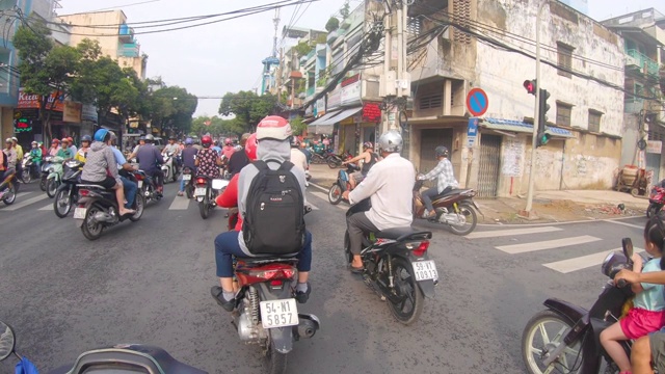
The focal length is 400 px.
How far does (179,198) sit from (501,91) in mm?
10939

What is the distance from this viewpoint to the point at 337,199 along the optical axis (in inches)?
383

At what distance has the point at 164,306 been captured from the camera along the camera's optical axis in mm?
3566

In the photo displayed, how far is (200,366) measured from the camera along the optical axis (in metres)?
2.66

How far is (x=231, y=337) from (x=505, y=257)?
14.7 ft

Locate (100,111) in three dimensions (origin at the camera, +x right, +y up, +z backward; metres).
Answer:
(-14.87, 4.82, -25.33)

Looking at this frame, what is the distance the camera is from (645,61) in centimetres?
2031

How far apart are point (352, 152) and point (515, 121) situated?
10.6 m

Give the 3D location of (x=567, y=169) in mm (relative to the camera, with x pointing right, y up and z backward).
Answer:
(9714, 708, -16328)

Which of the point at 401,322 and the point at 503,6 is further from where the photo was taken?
the point at 503,6

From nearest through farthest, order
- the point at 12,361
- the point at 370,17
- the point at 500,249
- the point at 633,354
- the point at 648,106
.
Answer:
1. the point at 633,354
2. the point at 12,361
3. the point at 500,249
4. the point at 370,17
5. the point at 648,106

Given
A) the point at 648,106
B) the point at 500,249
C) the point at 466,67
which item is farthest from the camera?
the point at 648,106

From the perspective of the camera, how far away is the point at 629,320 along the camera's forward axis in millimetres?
2109

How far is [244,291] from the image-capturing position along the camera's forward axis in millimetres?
2750

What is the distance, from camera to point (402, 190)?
12.3ft

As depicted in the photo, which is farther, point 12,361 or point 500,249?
point 500,249

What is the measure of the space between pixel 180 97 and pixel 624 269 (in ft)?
155

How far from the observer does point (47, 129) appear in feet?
62.4

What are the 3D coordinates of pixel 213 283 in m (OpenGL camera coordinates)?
(-1.25, -1.01, -4.16)

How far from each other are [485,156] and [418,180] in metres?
6.89

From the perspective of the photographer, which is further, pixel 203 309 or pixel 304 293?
pixel 203 309

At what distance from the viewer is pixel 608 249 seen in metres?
6.84

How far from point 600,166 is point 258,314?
65.8 feet
